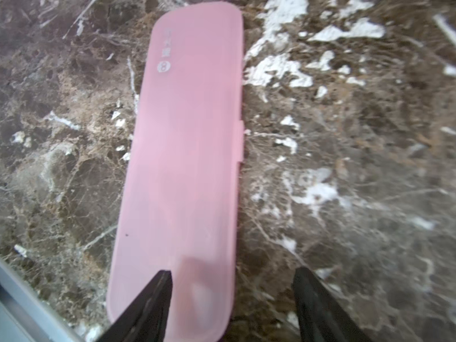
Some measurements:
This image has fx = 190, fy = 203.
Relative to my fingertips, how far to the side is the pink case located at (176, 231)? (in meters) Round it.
left 0.03
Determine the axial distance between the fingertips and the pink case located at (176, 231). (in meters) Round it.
0.03
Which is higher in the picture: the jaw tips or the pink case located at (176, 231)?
the pink case located at (176, 231)
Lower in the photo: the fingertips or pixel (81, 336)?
pixel (81, 336)
